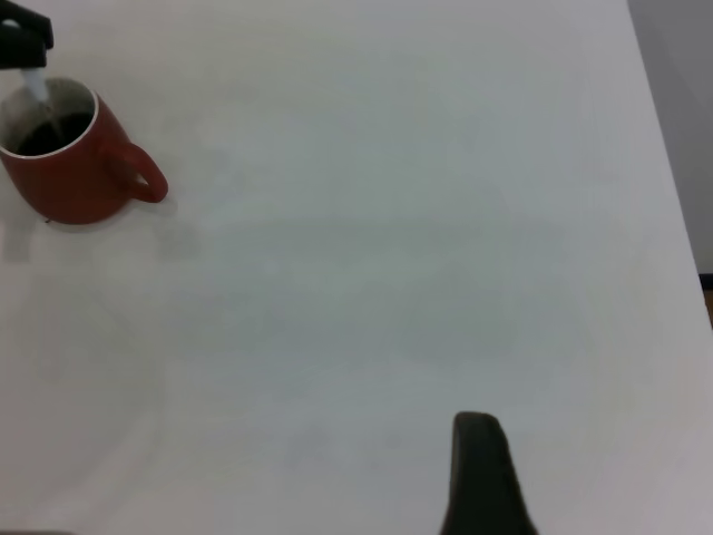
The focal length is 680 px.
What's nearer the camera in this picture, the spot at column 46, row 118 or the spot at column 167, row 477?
spot at column 167, row 477
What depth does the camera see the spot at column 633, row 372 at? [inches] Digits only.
19.4
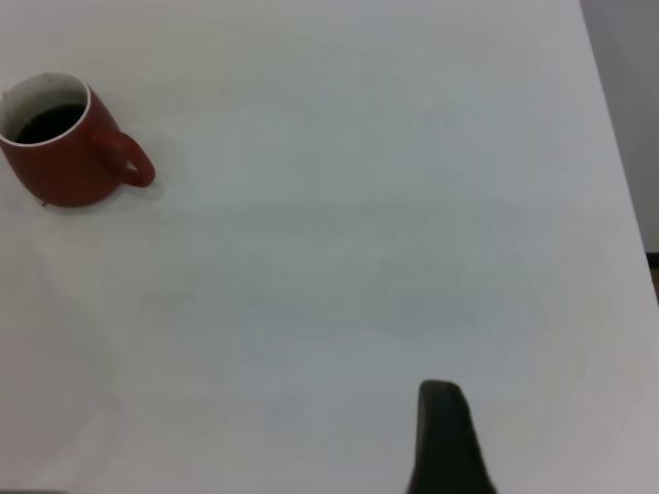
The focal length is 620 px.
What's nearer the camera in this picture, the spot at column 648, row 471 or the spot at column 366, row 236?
spot at column 648, row 471
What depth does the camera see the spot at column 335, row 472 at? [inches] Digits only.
17.5
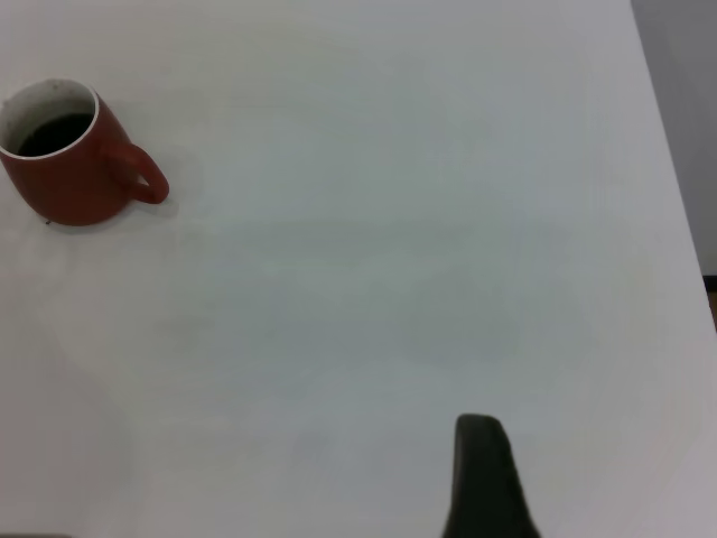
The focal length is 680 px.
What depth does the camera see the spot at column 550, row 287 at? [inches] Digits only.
20.7
